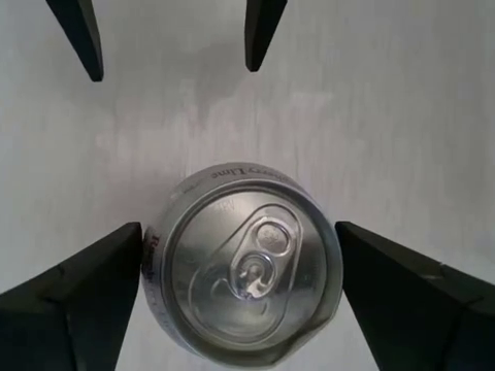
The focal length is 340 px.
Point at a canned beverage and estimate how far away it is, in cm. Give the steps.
Pixel: (243, 268)
Endpoints: (170, 336), (309, 197)
Span in the image = √((309 - 170)² + (336 - 197)²) = 197 px
Physical span ≈ 5.7 cm
Depth = focal length · physical span / span in the image = 340 · 5.7 / 197 = 9.8 cm
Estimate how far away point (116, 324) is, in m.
0.08
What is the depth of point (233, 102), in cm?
22.0
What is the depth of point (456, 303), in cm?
6.2
